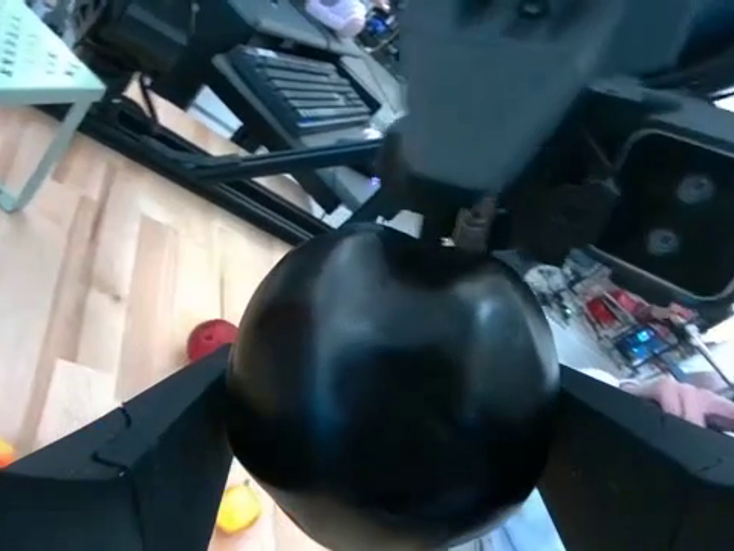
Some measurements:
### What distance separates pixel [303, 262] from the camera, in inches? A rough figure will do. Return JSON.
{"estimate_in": 3}

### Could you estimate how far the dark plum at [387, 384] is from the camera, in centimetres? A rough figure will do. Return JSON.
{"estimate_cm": 7}

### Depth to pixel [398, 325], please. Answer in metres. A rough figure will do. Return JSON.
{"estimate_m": 0.07}

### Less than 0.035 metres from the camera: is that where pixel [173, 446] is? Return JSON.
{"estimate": false}

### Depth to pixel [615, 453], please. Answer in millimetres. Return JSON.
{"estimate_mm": 74}

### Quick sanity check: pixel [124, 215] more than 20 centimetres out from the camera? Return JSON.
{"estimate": true}

